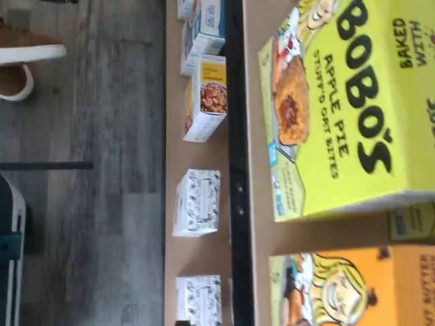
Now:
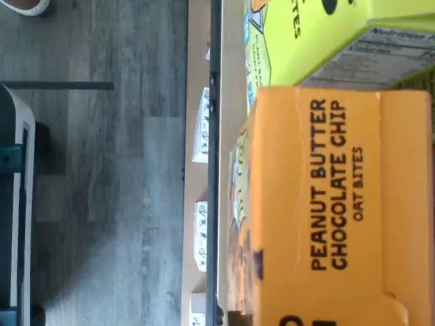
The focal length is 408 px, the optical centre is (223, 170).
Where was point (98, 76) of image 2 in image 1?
[78, 156]
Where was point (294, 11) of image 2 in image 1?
[331, 159]
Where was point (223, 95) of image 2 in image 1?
[255, 203]
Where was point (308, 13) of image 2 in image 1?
[347, 166]
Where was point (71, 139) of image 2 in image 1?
[50, 218]
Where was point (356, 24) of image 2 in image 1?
[394, 187]
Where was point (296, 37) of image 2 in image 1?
[334, 178]
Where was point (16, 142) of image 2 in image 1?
[12, 229]
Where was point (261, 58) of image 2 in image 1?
[292, 180]
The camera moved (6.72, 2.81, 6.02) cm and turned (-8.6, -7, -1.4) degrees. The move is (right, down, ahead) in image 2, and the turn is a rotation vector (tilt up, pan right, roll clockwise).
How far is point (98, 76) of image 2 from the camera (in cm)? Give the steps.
Same point in image 1: (78, 156)
Lens distortion: small
With the camera's turn undone = (78, 156) rotated by (8.6, 7, 1.4) degrees = (131, 93)
Disparity in x = 131 - 98 = 33 px
Pixels from centre = 131 - 223 = -92 px
Depth = (focal length × move right - pixels from centre × move ahead) / disparity = (408 × 6.72 - (-92) × 6.02) / 33 = (2741.76 - (-553.84)) / 33 = 3295.6 / 33 = 99.9 cm
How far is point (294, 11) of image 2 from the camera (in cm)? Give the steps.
Same point in image 1: (331, 159)
Lens distortion: small
With the camera's turn undone = (331, 159) rotated by (8.6, 7, 1.4) degrees = (390, 99)
Disparity in x = 390 - 294 = 96 px
Pixels from centre = 390 - 223 = 167 px
Depth = (focal length × move right - pixels from centre × move ahead) / disparity = (408 × 6.72 - 167 × 6.02) / 96 = (2741.76 - 1005.34) / 96 = 1736.42 / 96 = 18.1 cm
